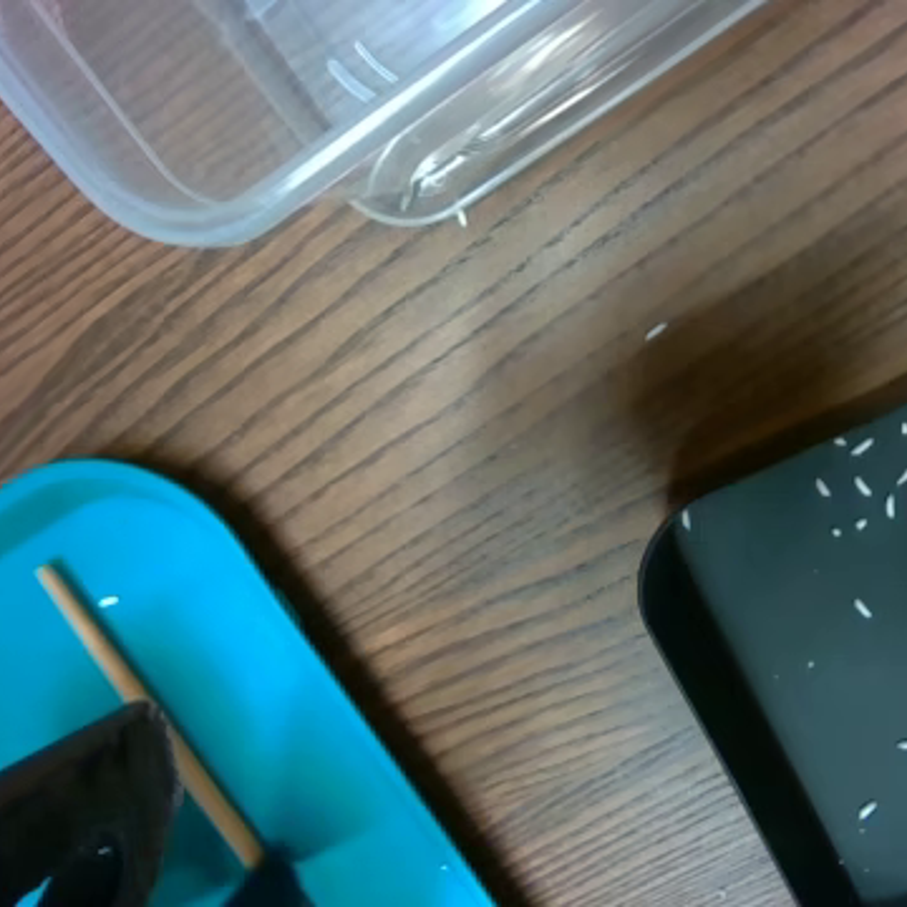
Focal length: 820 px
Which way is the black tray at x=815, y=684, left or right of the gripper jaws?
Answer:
Right.
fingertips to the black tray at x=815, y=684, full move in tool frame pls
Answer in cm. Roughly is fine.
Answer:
Right 7 centimetres / down 9 centimetres / forward 11 centimetres.
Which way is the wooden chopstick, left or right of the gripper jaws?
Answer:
Left.
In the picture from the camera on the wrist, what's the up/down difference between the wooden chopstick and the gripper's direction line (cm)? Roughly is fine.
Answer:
Down 14 centimetres.
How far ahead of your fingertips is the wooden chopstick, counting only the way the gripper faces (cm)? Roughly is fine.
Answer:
12 centimetres.
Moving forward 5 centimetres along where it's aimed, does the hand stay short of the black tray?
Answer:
Yep.
